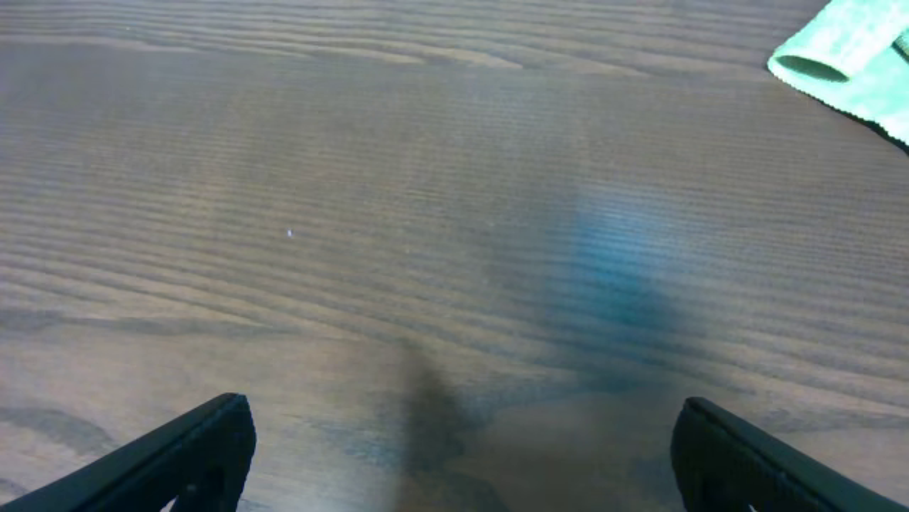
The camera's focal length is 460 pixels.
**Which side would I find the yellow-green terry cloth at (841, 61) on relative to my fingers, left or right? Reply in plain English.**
Right, judging by the image.

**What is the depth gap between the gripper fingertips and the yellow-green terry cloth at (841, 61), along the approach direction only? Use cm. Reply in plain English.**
About 19 cm.

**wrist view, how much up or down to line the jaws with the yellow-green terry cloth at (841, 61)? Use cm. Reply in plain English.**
Approximately 6 cm up.

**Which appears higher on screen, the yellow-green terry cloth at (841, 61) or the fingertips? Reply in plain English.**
In the photo, the yellow-green terry cloth at (841, 61) appears higher than the fingertips.

